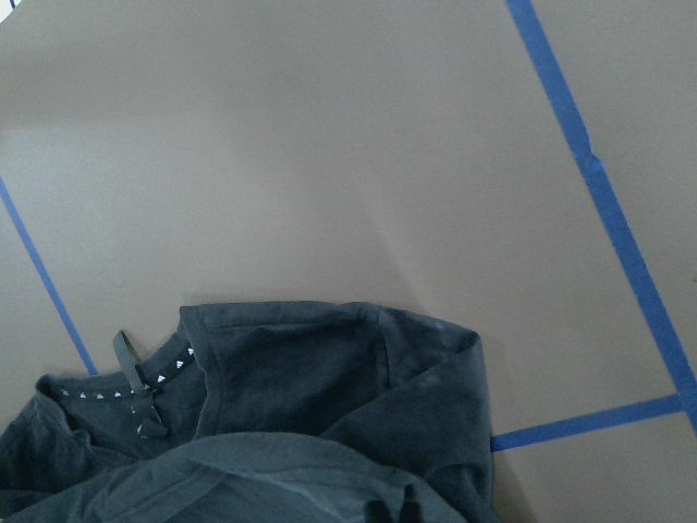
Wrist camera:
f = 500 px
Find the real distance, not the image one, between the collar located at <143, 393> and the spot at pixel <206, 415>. 5.9 cm.
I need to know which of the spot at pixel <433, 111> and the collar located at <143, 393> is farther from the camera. The collar located at <143, 393>.
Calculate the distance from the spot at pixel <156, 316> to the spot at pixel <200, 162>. 12.4 cm.
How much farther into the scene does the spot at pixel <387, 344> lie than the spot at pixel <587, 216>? 4.9 cm.
